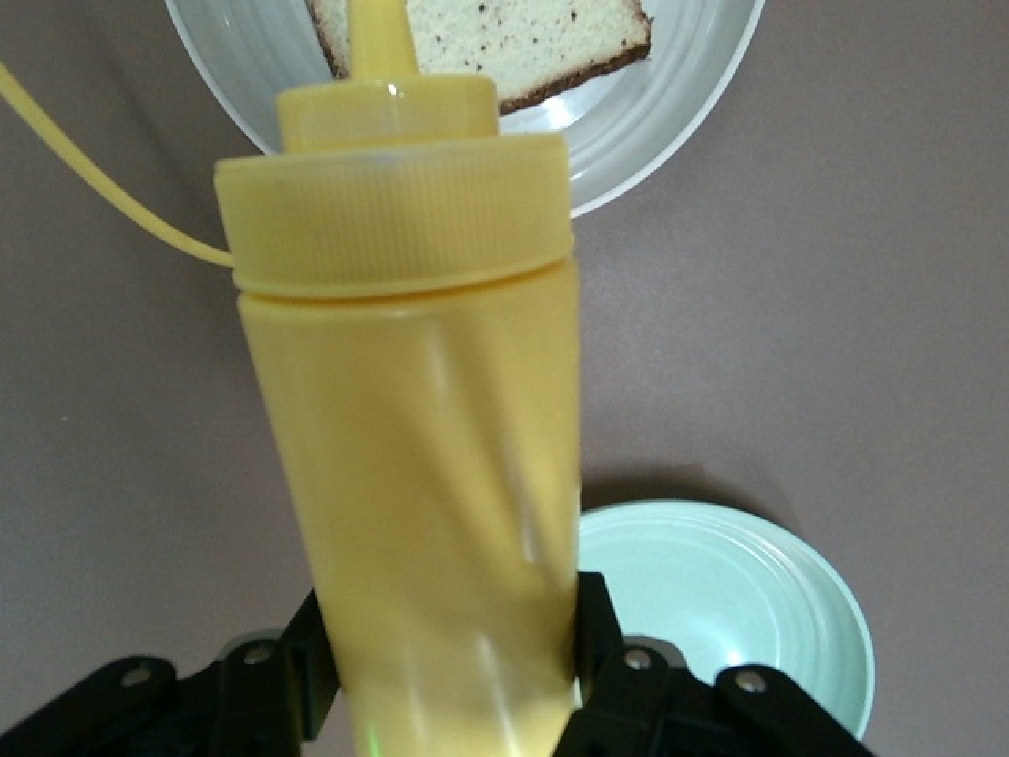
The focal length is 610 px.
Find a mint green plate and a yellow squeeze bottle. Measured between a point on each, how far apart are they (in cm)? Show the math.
Mint green plate: at (741, 609), depth ~ 27.7 cm
Yellow squeeze bottle: at (410, 410), depth ~ 8.2 cm
Difference in the image plane ~ 15.6 cm
Depth difference = 27.7 - 8.2 = 19.5 cm
Total distance = sqrt(difference in the image plane**2 + depth difference**2) = sqrt(15.6**2 + 19.5**2) = 25.0 cm
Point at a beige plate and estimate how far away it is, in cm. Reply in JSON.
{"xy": [672, 111], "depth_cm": 21.2}
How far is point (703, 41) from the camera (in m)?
0.209
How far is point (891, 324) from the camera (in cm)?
25.5
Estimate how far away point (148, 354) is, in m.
0.246
